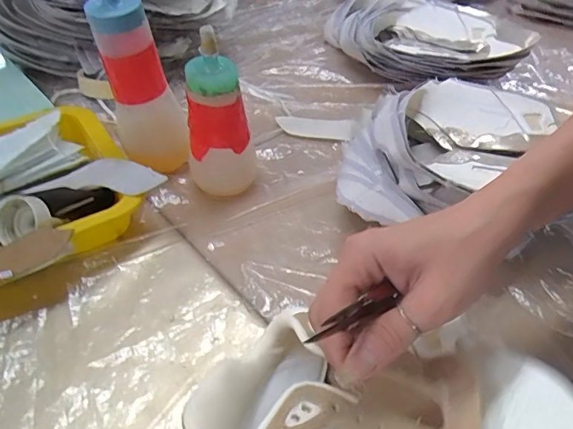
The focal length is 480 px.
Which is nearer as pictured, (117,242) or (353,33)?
(117,242)

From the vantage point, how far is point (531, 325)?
0.360 m

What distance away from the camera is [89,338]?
0.357 meters

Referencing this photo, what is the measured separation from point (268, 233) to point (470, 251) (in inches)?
9.04

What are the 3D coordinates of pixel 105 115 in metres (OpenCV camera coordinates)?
(-0.208, -0.115, 0.562)

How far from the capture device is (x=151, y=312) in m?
0.374

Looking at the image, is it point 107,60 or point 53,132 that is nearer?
point 107,60

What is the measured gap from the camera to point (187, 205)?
1.509 feet

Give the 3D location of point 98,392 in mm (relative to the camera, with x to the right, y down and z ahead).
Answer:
(-126, 120, 327)

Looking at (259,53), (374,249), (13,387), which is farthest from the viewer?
(259,53)

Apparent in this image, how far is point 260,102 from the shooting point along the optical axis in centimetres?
59.6

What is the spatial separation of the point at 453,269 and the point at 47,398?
27.4 centimetres

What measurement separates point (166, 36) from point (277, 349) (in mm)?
494

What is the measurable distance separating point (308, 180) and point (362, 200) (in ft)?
0.324

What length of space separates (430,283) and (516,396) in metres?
0.094

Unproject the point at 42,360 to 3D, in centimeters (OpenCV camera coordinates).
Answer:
(-17.0, 10.2, 34.1)

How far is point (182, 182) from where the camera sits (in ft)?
1.622

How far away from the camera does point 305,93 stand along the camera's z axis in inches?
23.98

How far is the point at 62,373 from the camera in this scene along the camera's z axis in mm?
335

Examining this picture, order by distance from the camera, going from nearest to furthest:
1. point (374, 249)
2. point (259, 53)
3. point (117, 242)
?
point (374, 249) → point (117, 242) → point (259, 53)

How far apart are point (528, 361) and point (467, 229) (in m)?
0.101

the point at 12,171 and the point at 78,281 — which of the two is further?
the point at 12,171

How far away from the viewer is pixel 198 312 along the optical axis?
1.226 feet
